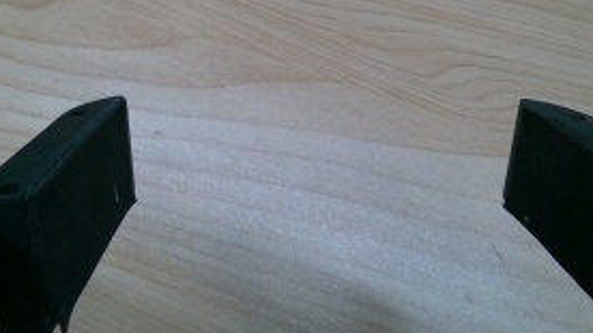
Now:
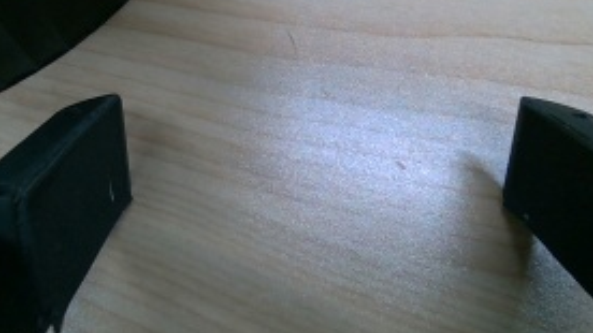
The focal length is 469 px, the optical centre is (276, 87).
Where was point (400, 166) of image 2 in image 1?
out of view
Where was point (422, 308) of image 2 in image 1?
out of view
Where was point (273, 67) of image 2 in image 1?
[489, 283]
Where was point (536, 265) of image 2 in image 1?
out of view
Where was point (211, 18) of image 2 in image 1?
[424, 227]
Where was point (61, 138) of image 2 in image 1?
on the gripper
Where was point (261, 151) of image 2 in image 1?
out of view
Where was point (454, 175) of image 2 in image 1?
out of view
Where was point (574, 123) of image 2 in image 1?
on the gripper
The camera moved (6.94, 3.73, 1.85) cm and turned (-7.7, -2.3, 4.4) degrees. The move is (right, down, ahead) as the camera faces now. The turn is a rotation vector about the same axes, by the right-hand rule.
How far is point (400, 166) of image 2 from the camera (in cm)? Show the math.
In image 1: out of view, so can't triangulate
Estimated depth ≈ 10.4 cm
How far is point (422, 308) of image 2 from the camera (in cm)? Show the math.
In image 1: out of view, so can't triangulate
Estimated depth ≈ 9.0 cm
